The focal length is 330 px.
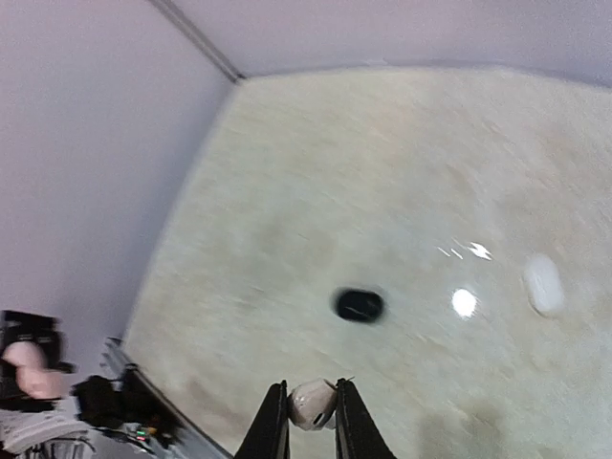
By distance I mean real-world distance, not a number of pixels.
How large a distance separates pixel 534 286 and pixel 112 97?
2.524ft

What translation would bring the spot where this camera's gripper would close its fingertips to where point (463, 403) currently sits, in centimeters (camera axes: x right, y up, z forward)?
(18.1, -15.2, 22.1)

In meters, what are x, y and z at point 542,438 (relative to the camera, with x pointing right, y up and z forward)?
(0.265, -0.237, 0.247)

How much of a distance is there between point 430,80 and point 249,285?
48.9cm

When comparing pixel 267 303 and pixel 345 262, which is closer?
pixel 345 262

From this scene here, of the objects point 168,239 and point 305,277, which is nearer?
point 305,277

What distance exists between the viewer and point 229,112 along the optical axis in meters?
0.76

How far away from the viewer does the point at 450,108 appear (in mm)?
483

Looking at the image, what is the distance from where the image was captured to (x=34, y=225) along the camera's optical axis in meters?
0.47

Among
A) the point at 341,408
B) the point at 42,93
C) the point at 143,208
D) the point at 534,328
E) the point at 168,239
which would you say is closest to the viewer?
the point at 341,408

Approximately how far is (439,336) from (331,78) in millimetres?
558

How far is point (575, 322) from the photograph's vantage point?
0.28 m

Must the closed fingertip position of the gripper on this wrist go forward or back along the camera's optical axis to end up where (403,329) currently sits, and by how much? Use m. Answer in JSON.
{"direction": "forward", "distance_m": 0.296}

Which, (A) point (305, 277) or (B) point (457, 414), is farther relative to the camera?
(A) point (305, 277)

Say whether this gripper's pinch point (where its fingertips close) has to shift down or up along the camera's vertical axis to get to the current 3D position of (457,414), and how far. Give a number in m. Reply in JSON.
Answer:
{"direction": "down", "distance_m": 0.166}

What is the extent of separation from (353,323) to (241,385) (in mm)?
210

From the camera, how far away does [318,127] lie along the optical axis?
61.5 centimetres

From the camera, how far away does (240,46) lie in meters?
0.68

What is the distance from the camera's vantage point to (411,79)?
55.0 cm

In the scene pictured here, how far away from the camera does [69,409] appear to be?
41.1 cm

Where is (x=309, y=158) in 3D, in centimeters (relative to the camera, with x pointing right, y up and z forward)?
(0.3, 12.8, 59.2)

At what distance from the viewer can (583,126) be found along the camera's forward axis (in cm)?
35.1

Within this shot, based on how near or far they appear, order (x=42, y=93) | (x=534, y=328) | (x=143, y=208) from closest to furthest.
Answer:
(x=534, y=328)
(x=42, y=93)
(x=143, y=208)

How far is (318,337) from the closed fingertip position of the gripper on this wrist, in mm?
364

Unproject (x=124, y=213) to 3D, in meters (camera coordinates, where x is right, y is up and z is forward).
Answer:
(-0.386, 0.030, 0.617)

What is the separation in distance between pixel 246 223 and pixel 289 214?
9.6 cm

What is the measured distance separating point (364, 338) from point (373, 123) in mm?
362
